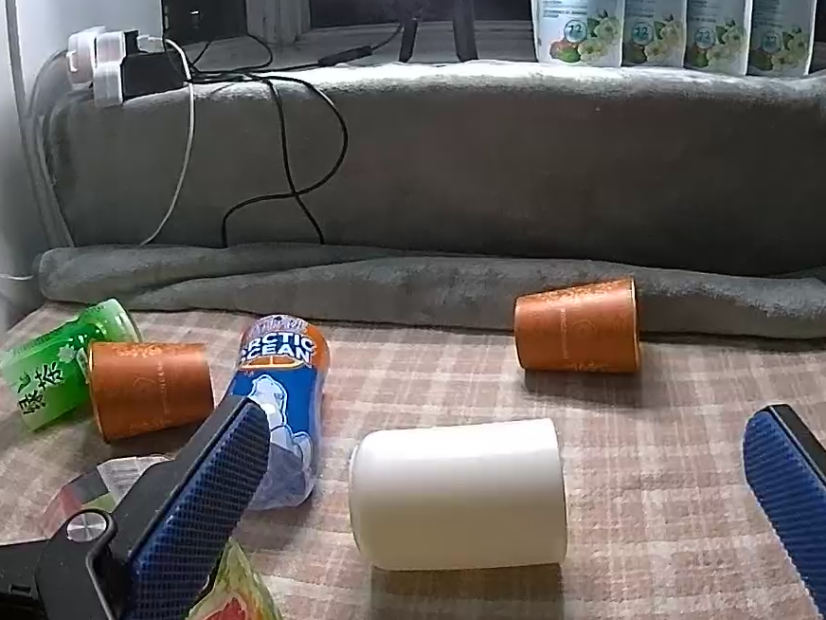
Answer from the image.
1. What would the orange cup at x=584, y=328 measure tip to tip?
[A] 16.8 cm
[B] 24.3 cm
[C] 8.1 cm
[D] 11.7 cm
[C] 8.1 cm
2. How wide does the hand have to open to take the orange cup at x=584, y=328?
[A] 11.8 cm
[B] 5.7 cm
[B] 5.7 cm
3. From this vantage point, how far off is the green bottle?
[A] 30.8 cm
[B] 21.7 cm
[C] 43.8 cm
[A] 30.8 cm
